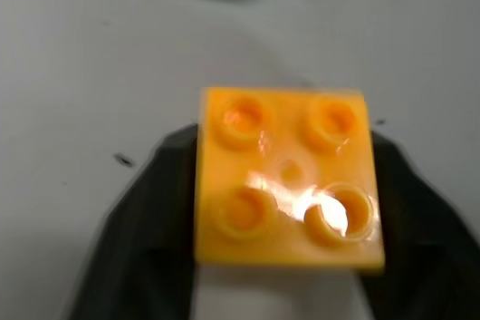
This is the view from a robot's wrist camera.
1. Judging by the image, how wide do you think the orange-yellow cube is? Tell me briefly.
The width of the orange-yellow cube is 1.4 inches.
